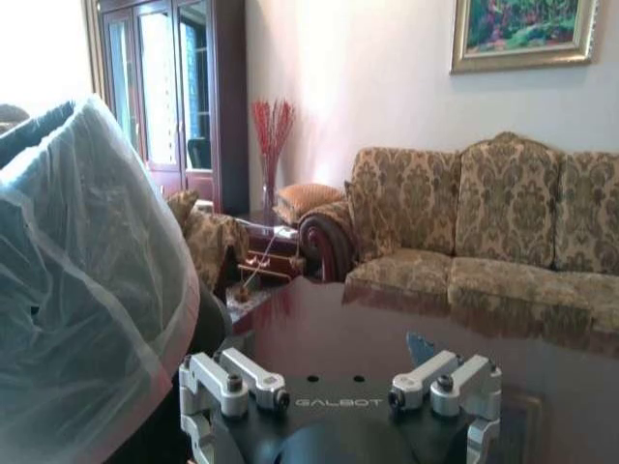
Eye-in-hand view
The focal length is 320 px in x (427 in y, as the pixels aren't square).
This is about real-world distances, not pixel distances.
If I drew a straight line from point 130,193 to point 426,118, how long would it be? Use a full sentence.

Measured in 3D, the distance from point 130,193 to point 426,118 is 2.46m.

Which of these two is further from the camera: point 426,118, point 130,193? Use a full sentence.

Between point 426,118 and point 130,193, the more distant from the lens is point 426,118.

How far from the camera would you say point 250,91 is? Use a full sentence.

Point 250,91 is at a depth of 3.02m.

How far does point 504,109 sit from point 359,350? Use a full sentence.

distance from point 359,350 to point 504,109 is roughly 1.96m

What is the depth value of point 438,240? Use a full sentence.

From the lens, point 438,240 is about 2.10m away.

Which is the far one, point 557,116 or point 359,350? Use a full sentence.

Comparing how far point 557,116 and point 359,350 are from the camera, the farther is point 557,116.

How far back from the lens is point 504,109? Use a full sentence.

Point 504,109 appears at a camera distance of 2.17m.

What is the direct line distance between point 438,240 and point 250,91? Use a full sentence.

A straight line from point 438,240 to point 250,91 would be 2.02m long.

